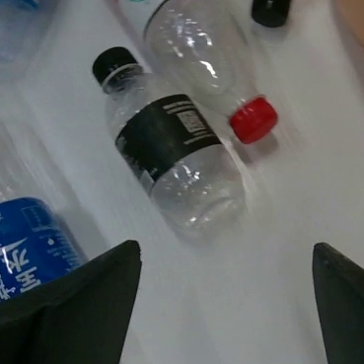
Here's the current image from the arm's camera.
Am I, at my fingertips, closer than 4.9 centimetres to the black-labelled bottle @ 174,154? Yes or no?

no

